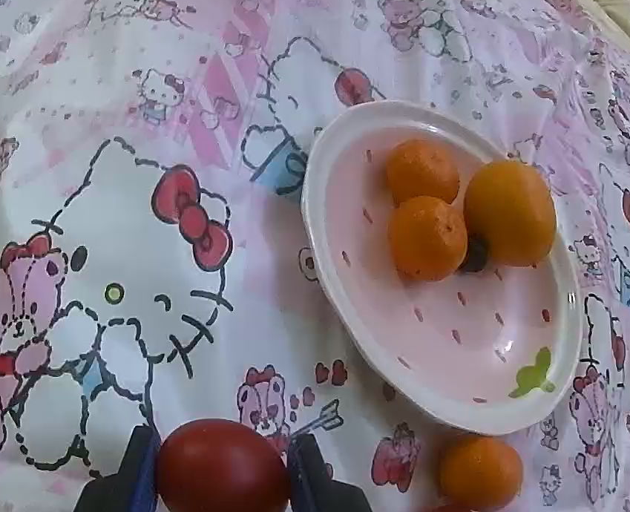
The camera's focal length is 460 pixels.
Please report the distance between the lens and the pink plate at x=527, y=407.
8.6 inches
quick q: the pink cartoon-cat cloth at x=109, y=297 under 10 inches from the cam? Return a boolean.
True
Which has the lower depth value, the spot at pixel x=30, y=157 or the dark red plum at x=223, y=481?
The dark red plum at x=223, y=481
